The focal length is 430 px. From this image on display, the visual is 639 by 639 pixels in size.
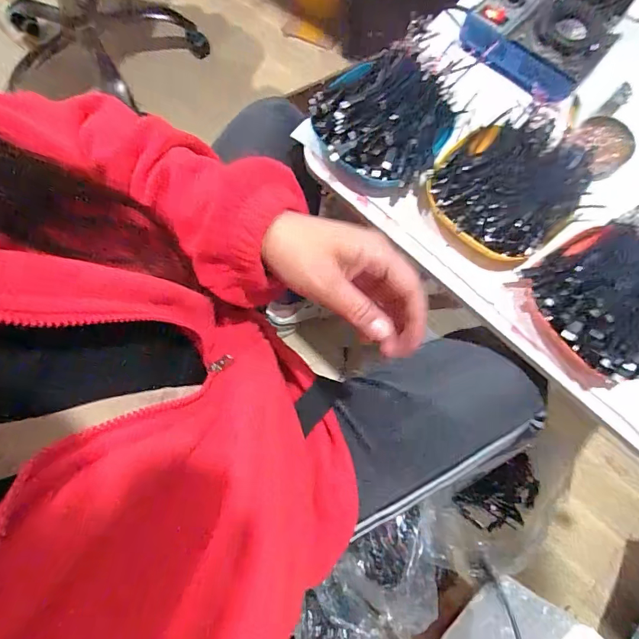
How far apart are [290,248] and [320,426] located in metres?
0.218

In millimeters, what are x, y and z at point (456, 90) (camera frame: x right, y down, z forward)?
(147, -245, 457)

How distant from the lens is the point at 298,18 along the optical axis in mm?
1109

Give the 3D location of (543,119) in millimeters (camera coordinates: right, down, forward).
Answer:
(231, -206, 440)

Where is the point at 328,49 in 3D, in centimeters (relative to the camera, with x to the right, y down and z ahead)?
(2.3, -71.7, 113.1)

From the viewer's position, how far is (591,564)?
2.649 feet

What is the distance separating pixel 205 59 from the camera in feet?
3.991

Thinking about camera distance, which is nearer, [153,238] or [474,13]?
[153,238]

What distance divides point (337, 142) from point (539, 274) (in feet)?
0.776

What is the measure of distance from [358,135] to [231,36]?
41.02 inches

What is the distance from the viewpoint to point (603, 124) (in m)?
0.450

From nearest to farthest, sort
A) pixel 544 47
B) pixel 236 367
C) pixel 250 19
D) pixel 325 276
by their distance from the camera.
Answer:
pixel 325 276 → pixel 236 367 → pixel 544 47 → pixel 250 19

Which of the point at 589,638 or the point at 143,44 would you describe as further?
the point at 143,44

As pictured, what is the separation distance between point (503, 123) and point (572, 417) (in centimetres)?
66.2

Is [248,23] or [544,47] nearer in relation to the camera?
[544,47]

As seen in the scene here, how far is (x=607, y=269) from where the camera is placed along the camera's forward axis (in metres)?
0.381

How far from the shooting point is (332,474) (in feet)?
1.445

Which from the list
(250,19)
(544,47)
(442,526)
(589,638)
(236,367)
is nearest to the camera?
(236,367)

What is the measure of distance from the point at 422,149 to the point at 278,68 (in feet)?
3.105

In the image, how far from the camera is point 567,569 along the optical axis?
0.794 meters

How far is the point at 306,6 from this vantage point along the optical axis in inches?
41.42

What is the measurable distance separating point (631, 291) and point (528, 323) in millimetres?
92

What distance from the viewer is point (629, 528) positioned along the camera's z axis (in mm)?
836
